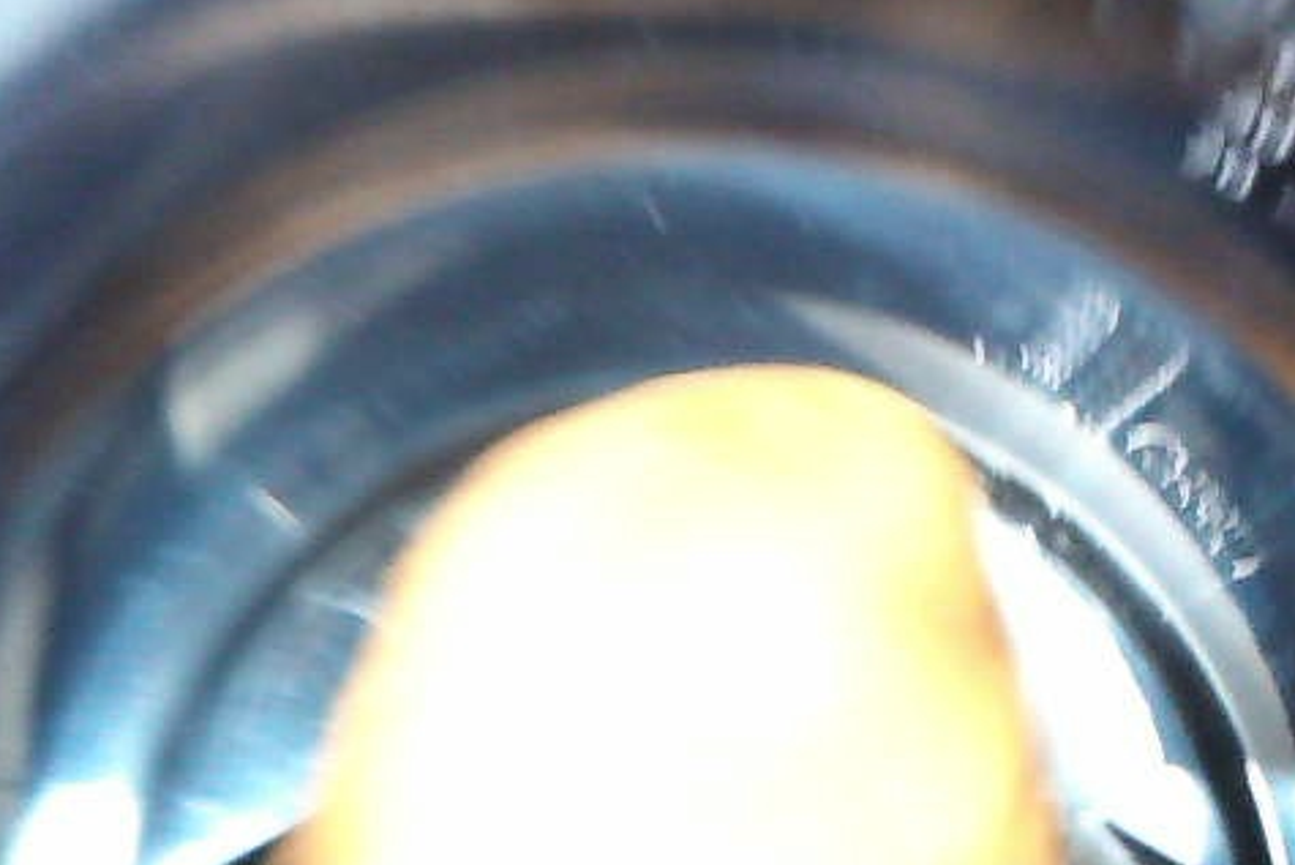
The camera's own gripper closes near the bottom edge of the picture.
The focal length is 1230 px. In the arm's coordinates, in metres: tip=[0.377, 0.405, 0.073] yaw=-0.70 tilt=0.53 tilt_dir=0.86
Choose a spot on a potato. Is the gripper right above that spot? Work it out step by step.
Potato: pixel (647, 825)
Where the gripper would land: (707, 839)
Gap right in the picture ≈ -0.004 m
Gap up in the picture ≈ 0.002 m
Picture right, in the arm's axes = (cos(yaw), sin(yaw)) = (cos(-0.70), sin(-0.70)) = (0.765, -0.644)
Picture up, in the arm's axes = (-sin(yaw), cos(yaw)) = (0.644, 0.765)
Move = gap right × picture right + gap up × picture up = -0.004 × (0.765, -0.644) + 0.002 × (0.644, 0.765) = (-0.002, 0.004) m
Goal = tip + move = (0.377, 0.405) + (-0.002, 0.004) = (0.375, 0.409) m
Distance to move = √((-0.002)² + 0.004²) = 0.004 m
Lined up (within 0.02 m)? 0.004 < 0.02, so yes
